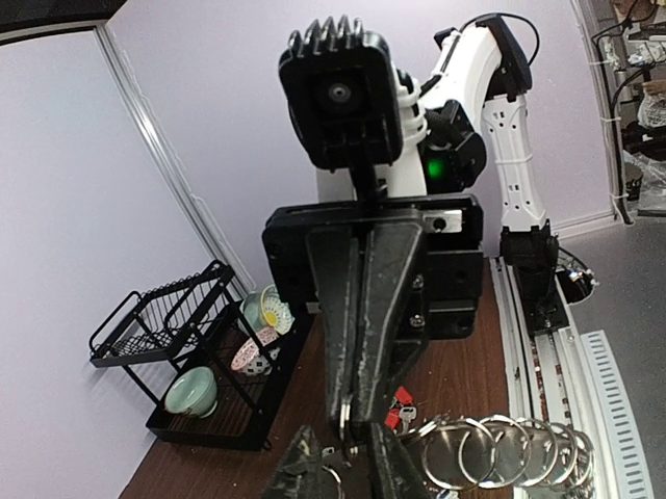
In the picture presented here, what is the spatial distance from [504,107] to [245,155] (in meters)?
0.602

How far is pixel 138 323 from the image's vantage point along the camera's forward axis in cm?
63.6

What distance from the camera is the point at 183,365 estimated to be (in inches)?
28.09

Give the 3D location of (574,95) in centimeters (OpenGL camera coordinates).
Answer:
(45.2, 32.1, -52.9)

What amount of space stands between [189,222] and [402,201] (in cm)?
88.5

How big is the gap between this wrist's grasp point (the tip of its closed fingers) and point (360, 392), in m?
0.015

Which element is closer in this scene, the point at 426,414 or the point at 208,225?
the point at 426,414

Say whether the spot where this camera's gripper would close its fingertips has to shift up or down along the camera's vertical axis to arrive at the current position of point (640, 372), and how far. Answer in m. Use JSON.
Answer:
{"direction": "down", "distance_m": 0.096}

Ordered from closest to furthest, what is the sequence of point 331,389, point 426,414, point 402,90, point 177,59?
point 331,389
point 402,90
point 426,414
point 177,59

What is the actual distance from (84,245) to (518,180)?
81.6 centimetres

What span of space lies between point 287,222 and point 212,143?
767 mm

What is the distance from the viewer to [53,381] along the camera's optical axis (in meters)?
0.475

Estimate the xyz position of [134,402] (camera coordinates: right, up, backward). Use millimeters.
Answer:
(-449, -308, -621)

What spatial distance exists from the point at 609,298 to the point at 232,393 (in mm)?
717

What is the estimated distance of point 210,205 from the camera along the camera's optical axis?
90.8 centimetres

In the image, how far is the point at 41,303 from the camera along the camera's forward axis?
0.492 metres

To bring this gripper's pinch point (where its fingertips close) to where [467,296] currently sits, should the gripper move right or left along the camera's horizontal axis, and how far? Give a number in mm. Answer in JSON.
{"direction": "right", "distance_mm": 58}

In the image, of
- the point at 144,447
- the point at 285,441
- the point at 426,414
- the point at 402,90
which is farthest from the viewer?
the point at 144,447

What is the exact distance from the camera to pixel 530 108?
57.3cm

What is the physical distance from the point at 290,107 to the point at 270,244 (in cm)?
6.5

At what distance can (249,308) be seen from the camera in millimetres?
771

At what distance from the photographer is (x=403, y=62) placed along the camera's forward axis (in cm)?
59.7

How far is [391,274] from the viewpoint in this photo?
12.0 centimetres

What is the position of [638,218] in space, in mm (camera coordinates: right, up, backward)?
(627, 87, -558)

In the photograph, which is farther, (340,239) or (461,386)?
(461,386)

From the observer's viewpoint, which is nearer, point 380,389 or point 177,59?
point 380,389

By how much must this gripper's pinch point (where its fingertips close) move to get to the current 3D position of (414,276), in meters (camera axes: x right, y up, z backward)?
(0.025, 0.046, -0.033)
